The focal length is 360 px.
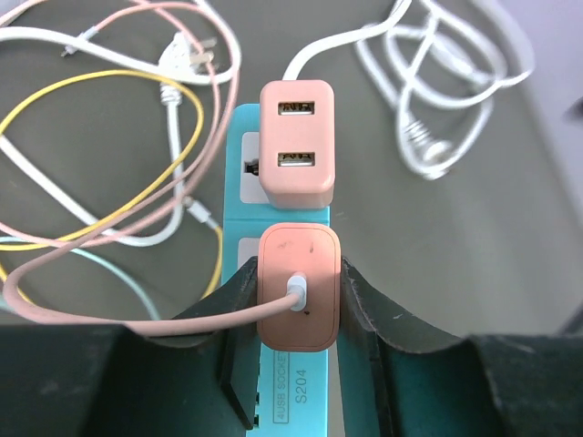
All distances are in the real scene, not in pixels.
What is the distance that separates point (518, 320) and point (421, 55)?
0.986 ft

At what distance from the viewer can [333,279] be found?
11.6cm

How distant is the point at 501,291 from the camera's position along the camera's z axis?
0.375m

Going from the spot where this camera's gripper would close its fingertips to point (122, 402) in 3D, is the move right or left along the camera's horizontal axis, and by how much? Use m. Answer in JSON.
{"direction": "left", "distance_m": 0.020}

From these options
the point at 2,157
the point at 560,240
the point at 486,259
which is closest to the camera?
the point at 2,157

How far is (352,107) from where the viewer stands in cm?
32.9

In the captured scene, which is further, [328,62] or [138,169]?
[328,62]

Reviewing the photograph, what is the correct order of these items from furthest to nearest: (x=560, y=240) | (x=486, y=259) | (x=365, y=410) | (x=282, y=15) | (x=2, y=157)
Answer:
(x=560, y=240)
(x=486, y=259)
(x=282, y=15)
(x=2, y=157)
(x=365, y=410)

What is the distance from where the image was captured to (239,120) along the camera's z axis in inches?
6.22

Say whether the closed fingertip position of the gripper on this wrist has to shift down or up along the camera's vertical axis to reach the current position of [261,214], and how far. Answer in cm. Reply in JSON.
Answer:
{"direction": "up", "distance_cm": 2.1}

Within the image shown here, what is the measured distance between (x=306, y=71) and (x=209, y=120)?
0.339 ft

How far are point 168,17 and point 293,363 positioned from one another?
259mm

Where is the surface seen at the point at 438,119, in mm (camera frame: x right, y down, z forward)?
(150, -105, 372)

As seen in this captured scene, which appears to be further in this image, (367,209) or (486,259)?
(486,259)

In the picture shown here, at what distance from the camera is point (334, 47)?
0.331 m

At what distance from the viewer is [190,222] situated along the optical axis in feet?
0.831

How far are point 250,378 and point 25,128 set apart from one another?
21.8cm

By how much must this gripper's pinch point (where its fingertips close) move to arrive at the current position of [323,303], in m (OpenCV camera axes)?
(0.008, 0.008, -0.033)

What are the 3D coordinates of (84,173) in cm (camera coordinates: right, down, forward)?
(-13.8, -3.0, 22.9)

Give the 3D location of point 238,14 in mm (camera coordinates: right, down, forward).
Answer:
(-48, -171, 294)

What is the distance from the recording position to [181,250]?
0.248 meters

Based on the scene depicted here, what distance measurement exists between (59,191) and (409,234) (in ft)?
0.921

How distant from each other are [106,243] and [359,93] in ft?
0.822

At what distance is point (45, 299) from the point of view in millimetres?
211

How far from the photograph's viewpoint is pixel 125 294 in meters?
0.229

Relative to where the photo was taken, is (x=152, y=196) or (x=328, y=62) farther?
(x=328, y=62)

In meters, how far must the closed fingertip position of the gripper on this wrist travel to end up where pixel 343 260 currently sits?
0.021
